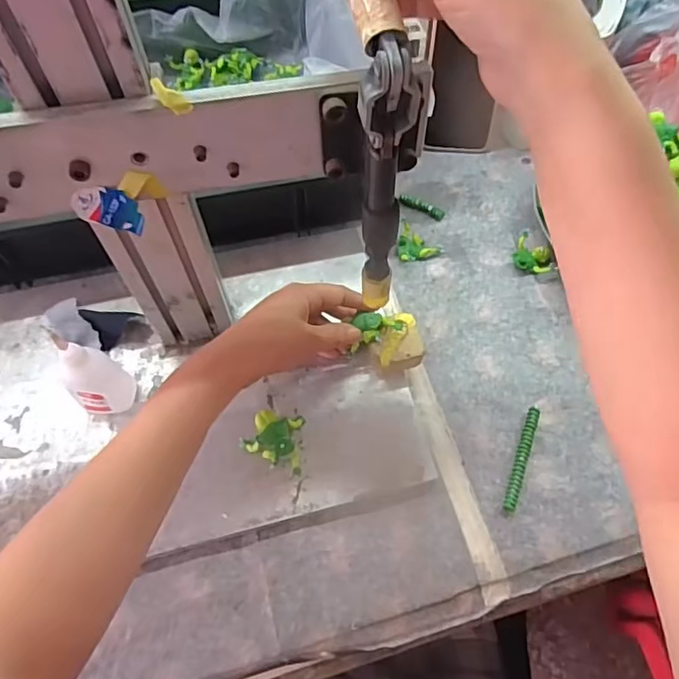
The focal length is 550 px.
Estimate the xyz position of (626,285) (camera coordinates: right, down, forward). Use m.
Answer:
(0.120, -0.023, 0.222)

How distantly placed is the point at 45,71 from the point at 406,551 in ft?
1.19

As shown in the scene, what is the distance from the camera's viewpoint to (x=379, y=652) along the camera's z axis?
15.31 inches

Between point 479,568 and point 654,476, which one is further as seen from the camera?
point 479,568

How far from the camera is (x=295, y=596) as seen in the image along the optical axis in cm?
39.2

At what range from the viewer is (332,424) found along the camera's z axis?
0.44m

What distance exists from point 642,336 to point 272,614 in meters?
0.30

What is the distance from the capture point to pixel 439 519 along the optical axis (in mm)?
412

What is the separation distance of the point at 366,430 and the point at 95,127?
27.7 cm

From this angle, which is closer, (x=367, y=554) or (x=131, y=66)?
(x=131, y=66)

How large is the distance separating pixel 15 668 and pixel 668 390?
1.055 feet

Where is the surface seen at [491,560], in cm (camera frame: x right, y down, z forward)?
(11.0, 15.7, 40.0)

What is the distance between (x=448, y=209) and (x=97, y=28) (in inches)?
14.90

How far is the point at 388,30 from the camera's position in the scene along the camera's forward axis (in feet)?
0.73

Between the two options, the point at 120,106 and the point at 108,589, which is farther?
the point at 108,589

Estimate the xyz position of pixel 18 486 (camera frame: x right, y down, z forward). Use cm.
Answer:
(-23.1, 10.5, 42.1)

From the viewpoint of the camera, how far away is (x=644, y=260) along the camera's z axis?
0.703ft

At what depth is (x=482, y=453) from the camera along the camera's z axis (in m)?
0.43

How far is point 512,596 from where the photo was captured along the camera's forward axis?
1.298 ft

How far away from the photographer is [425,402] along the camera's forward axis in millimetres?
454

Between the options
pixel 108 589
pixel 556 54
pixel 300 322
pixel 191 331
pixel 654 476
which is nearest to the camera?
pixel 556 54

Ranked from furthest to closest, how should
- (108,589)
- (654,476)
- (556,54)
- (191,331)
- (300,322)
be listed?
(191,331)
(300,322)
(108,589)
(654,476)
(556,54)

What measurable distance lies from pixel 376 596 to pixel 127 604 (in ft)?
0.55
